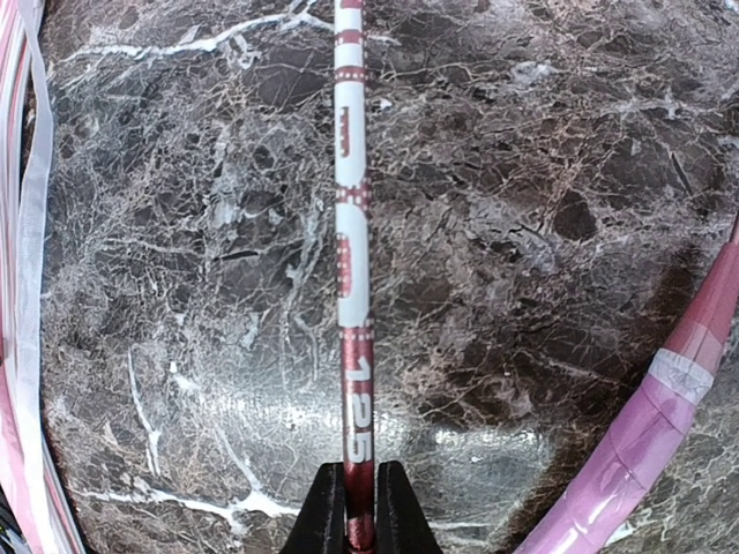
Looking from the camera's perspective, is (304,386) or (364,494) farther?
(304,386)

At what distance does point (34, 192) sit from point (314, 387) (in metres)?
0.22

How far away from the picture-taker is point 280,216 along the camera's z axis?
0.487 ft

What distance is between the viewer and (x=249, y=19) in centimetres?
14.8

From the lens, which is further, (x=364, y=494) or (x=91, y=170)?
(x=91, y=170)

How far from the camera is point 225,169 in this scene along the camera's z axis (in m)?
0.15

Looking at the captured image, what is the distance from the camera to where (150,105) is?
164mm

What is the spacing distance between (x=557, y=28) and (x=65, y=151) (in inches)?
10.26

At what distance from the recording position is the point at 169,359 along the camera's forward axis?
6.62 inches

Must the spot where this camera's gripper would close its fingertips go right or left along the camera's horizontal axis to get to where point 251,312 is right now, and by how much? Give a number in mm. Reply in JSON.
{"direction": "left", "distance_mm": 44}

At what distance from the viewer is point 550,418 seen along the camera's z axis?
0.13 m

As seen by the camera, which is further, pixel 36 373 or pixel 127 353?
pixel 36 373

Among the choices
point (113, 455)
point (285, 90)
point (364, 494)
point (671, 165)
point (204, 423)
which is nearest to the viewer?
point (364, 494)

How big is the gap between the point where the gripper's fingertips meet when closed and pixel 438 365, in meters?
0.06

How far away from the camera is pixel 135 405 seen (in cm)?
17.8

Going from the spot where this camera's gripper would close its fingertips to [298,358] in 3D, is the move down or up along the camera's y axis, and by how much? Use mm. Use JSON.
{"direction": "up", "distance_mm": 21}

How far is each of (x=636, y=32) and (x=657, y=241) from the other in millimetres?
83

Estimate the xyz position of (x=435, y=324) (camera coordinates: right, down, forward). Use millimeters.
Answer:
(27, 16, 136)

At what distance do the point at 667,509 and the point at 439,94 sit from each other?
196 millimetres

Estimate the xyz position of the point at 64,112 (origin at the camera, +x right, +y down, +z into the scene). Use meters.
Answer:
(-0.184, -0.103, 0.184)

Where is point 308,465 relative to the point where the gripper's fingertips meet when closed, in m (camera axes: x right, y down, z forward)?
(-0.021, 0.027, 0.059)

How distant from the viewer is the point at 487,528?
0.441ft

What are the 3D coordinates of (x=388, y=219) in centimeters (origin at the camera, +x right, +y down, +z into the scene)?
(1.0, -2.0, 13.8)

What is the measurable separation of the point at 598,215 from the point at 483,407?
8.0cm

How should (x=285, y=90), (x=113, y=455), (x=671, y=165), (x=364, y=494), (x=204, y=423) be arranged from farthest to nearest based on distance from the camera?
1. (x=113, y=455)
2. (x=204, y=423)
3. (x=285, y=90)
4. (x=671, y=165)
5. (x=364, y=494)

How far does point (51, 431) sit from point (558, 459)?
30.7 cm

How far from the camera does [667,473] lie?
0.372 feet
